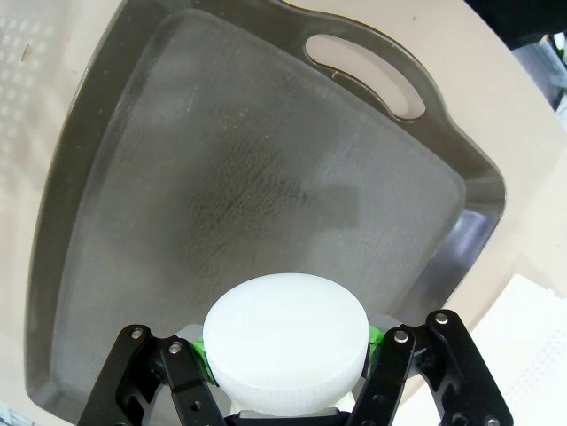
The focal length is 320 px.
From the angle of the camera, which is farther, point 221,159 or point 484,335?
point 484,335

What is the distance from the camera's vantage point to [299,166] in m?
0.198

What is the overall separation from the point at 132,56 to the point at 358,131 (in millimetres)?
145

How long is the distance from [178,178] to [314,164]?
0.085 metres

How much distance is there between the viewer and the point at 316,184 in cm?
20.4

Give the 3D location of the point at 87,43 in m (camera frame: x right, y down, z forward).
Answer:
(-0.122, -0.109, 0.151)

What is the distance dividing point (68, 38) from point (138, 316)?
0.203 meters

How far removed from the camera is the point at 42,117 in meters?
0.161

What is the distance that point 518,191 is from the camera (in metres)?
0.236

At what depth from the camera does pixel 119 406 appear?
0.236 feet

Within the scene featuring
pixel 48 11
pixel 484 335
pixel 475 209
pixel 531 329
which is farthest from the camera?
pixel 531 329

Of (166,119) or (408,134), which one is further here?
(408,134)

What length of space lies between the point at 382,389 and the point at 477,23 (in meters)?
0.250

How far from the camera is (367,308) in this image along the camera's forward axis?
24.7cm

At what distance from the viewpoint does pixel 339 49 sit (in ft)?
0.562

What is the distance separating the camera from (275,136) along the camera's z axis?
19.0cm

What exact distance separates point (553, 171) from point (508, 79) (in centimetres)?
11.4

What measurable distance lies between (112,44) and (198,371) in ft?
0.522

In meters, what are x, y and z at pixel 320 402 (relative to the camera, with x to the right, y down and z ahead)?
(0.011, 0.054, 0.084)

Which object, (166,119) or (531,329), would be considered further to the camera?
(531,329)

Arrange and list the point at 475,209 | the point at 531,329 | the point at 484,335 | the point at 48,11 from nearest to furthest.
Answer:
1. the point at 48,11
2. the point at 475,209
3. the point at 484,335
4. the point at 531,329

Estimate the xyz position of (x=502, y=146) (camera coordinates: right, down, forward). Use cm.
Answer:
(18.0, -6.0, 21.8)

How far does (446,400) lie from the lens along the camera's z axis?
0.083m
